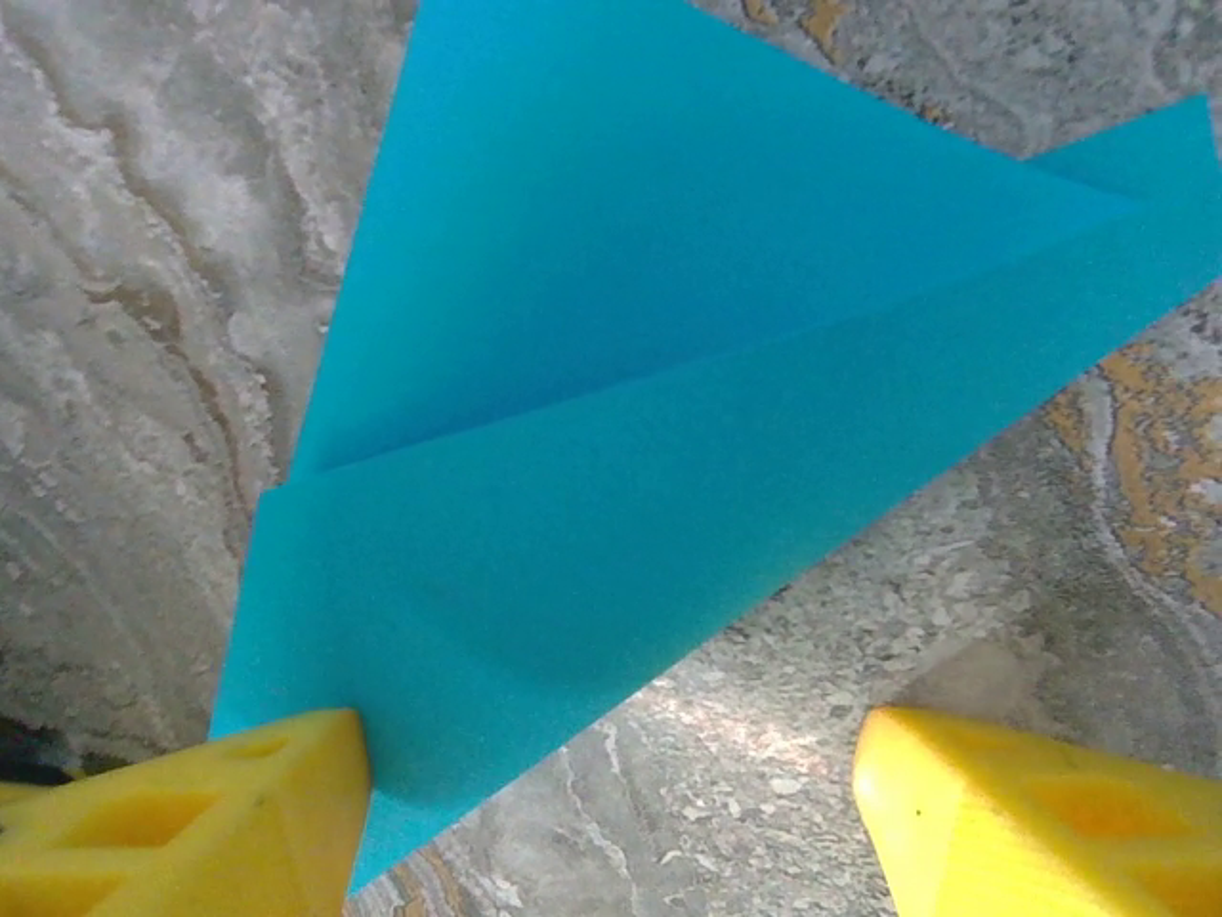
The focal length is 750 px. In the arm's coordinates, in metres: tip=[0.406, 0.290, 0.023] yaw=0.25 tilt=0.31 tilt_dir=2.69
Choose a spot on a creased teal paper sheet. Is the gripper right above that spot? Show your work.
Creased teal paper sheet: pixel (684, 304)
Spot straight below the gripper: (632, 714)
Offset right in the image ≈ 0.009 m
Offset up in the image ≈ 0.054 m
Image right, in the arm's axes = (cos(yaw), sin(yaw)) = (cos(0.25), sin(0.25)) = (0.969, 0.247)
Image up, in the arm's axes = (-sin(yaw), cos(yaw)) = (-0.247, 0.969)
Move = offset right × image right + offset up × image up = 0.009 × (0.969, 0.247) + 0.054 × (-0.247, 0.969) = (-0.005, 0.055) m
Goal = tip + move = (0.406, 0.290) + (-0.005, 0.055) = (0.401, 0.345) m
Distance to move = √((-0.005)² + 0.055²) = 0.055 m
Lined up (within 0.02 m)? 0.055 ≥ 0.02, so no
